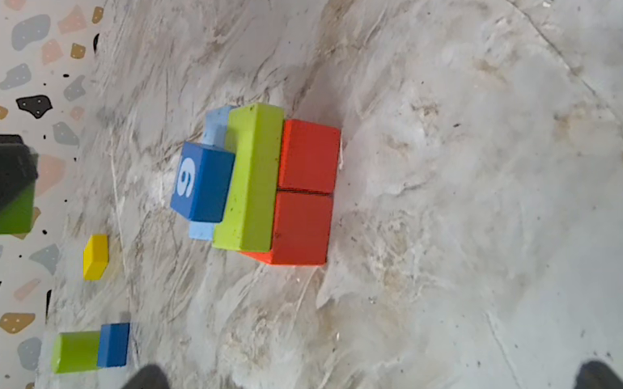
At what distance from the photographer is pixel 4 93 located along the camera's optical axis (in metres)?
0.805

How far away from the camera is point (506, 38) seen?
182 mm

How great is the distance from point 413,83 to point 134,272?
13.95 inches

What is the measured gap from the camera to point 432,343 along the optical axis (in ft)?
0.670

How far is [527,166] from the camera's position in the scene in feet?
0.566

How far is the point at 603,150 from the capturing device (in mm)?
151

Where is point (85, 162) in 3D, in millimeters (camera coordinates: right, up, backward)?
(-282, 45, -732)

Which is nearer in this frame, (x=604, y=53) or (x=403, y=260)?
(x=604, y=53)

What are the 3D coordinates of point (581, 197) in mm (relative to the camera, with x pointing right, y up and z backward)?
(80, -1, -156)

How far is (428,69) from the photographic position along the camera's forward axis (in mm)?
215

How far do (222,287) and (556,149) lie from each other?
23.9cm

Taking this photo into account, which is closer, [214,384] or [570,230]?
[570,230]

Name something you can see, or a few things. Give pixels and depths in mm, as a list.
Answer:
- yellow cube [95,254]: 572 mm
- lime bar [250,177]: 242 mm

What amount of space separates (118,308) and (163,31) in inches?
9.38

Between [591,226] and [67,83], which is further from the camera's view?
[67,83]

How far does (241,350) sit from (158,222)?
0.174 meters

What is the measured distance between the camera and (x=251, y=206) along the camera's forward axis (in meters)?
0.243

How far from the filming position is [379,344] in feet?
0.750
